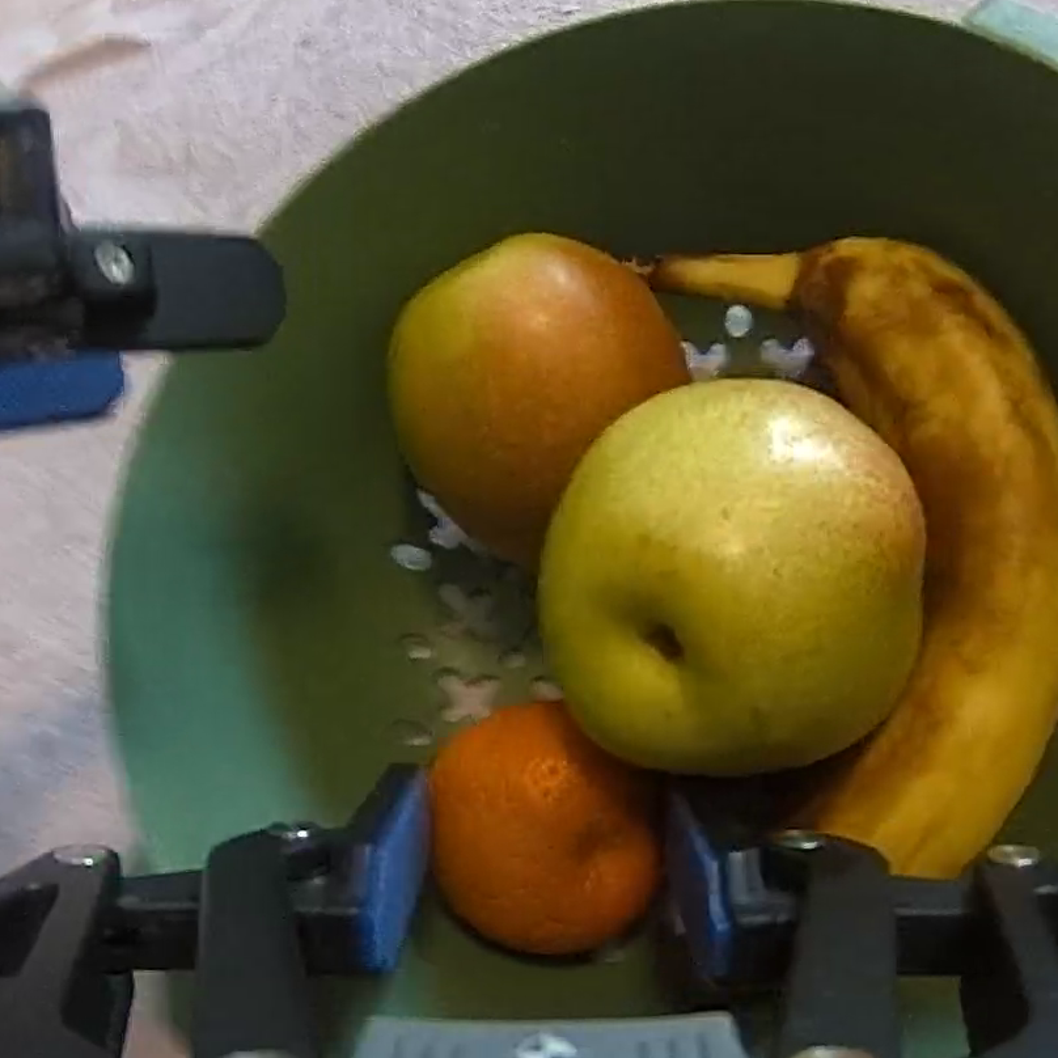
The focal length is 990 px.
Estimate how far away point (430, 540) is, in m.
0.227
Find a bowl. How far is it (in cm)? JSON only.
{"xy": [198, 516], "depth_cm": 17.9}
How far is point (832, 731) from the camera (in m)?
0.140
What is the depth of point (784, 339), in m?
0.201
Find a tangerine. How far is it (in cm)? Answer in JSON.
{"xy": [545, 832], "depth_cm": 13.1}
